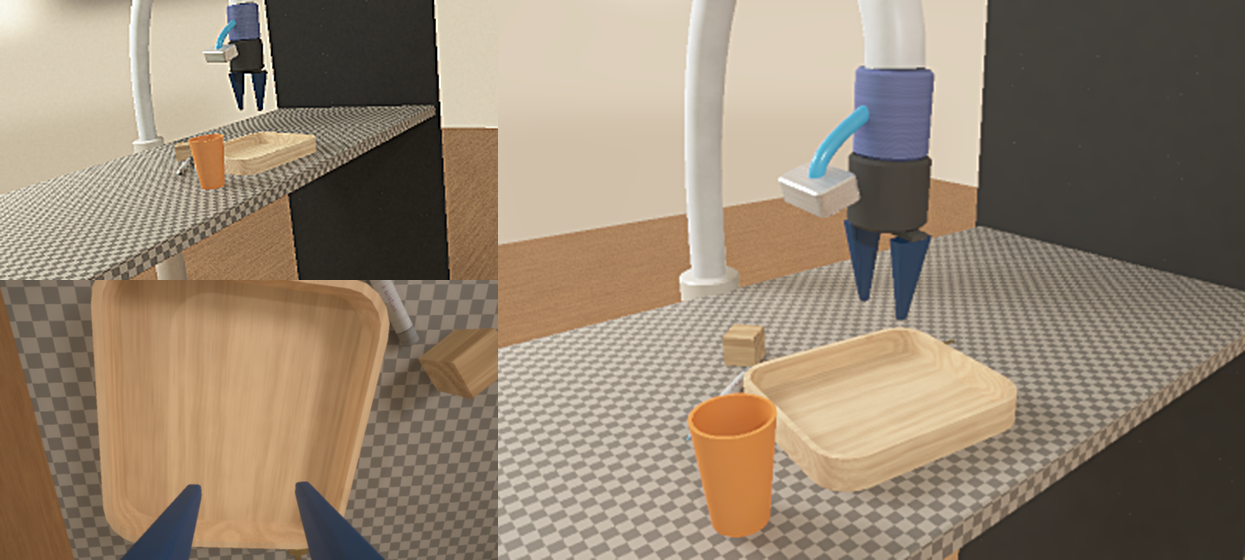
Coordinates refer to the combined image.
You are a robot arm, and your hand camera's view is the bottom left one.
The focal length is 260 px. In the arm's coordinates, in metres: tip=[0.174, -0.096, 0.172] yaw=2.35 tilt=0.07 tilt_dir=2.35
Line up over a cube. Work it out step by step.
Cube: at (463, 361)
Going straight down, the gripper lands at: (238, 425)
Gap right in the picture ≈ 0.168 m
Gap up in the picture ≈ 0.055 m
Picture right, in the arm's axes = (cos(yaw), sin(yaw)) = (cos(2.35), sin(2.35)) = (-0.703, 0.711)
Picture up, in the arm's axes = (-sin(yaw), cos(yaw)) = (-0.711, -0.703)
Move = gap right × picture right + gap up × picture up = 0.168 × (-0.703, 0.711) + 0.055 × (-0.711, -0.703) = (-0.157, 0.081) m
New position = tip + move = (0.174, -0.096) + (-0.157, 0.081) = (0.017, -0.015) m
Distance to move = √((-0.157)² + 0.081²) = 0.177 m
Lined up before moving (within 0.02 m)? 0.177 ≥ 0.02, so no
